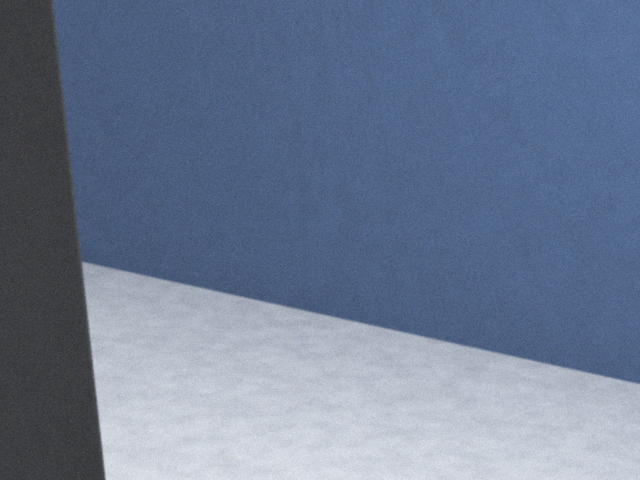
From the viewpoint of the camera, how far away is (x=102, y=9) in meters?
5.11

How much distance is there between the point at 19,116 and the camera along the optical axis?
1.834 ft

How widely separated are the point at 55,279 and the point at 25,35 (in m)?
0.08

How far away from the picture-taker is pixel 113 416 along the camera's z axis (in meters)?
3.99

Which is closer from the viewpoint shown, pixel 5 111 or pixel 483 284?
pixel 5 111

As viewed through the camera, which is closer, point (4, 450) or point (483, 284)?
point (4, 450)

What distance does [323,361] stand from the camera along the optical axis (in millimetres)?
4396

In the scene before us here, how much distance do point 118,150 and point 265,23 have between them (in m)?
0.73

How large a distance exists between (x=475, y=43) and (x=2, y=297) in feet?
12.58

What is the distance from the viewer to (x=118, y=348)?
450.1cm

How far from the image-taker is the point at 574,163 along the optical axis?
4.21m

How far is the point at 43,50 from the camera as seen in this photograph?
1.867 ft

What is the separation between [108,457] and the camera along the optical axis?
12.241ft

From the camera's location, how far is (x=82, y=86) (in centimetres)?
522.8

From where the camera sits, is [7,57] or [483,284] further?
[483,284]

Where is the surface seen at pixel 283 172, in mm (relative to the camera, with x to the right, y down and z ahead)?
(-104, -193, 4799)

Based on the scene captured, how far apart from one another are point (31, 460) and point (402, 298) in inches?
160.38

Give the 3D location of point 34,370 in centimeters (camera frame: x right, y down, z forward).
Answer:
(-9.6, 4.4, 56.5)

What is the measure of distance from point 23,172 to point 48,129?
0.062 ft

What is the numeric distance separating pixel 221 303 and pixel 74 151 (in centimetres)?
77.6

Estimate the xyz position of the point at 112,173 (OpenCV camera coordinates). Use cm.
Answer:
(-64.6, -20.7, 522.1)
